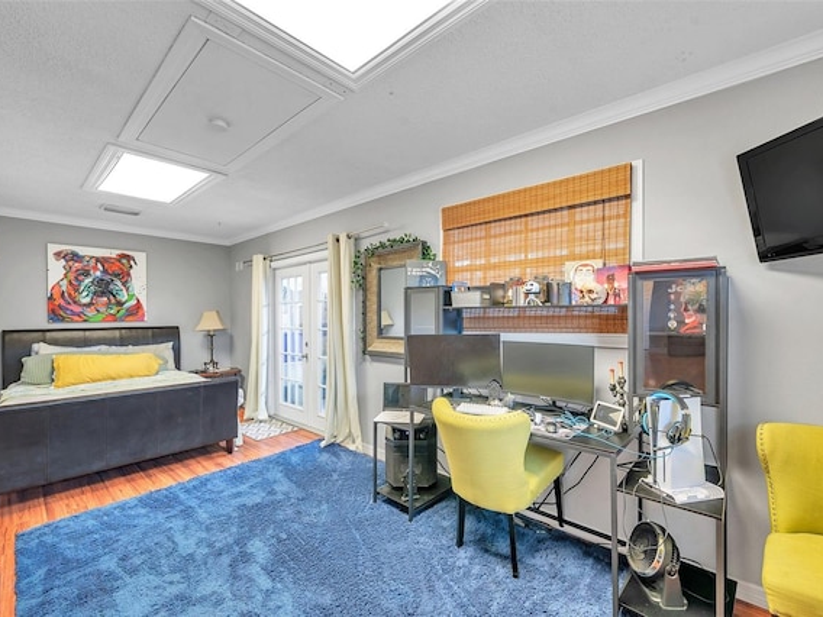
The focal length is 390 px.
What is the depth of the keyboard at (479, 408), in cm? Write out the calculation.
Opposite edges: (455, 407), (510, 411)
Actual size ≈ 33.0 cm
Size in pixels = √((510 − 455)² + (411 − 407)²) = 55 px
Distance = focal length × actual size ÷ size in pixels = 390 × 33.0 ÷ 55 = 234.0 cm
